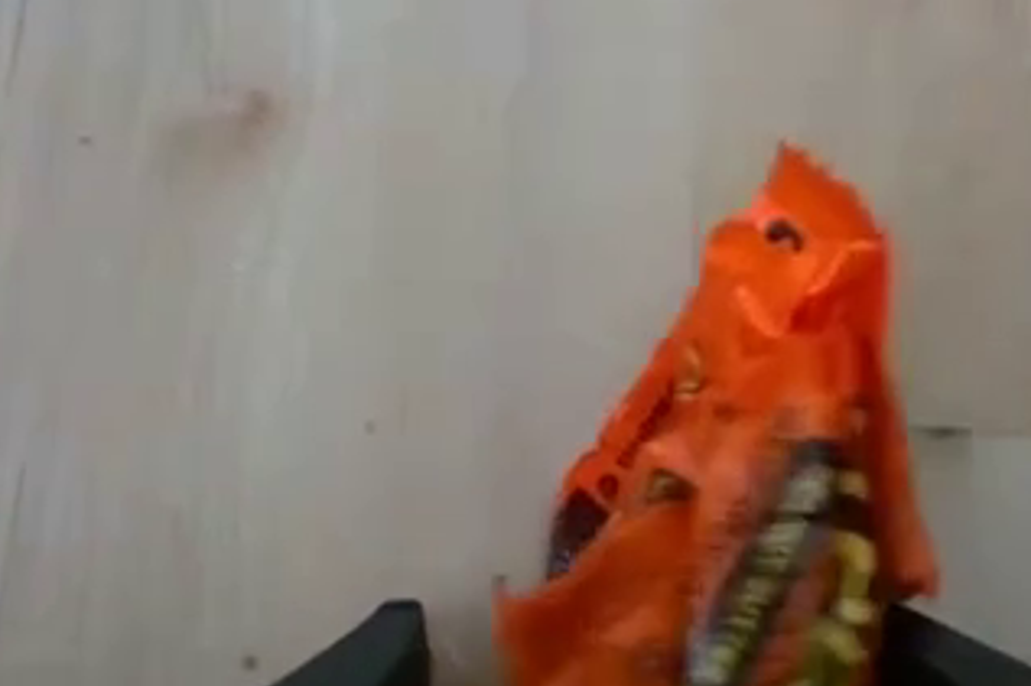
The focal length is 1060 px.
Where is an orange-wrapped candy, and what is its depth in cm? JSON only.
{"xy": [723, 681], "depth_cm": 8.6}
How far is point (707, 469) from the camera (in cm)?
9.1
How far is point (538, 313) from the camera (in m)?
0.121
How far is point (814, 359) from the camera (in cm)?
9.2
